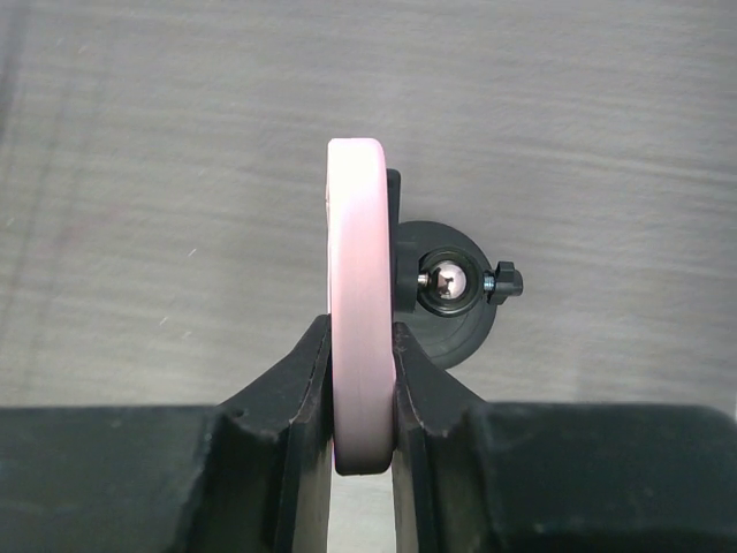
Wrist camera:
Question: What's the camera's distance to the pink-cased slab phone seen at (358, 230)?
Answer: 0.102 metres

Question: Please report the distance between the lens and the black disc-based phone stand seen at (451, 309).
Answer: 0.253 metres

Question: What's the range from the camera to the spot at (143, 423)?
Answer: 0.033 metres

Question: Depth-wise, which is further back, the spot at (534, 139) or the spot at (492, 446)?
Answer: the spot at (534, 139)

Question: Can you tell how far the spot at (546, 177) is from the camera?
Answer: 0.344 metres

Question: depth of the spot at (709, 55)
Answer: 0.347 metres

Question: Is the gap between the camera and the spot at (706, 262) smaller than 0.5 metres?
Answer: yes

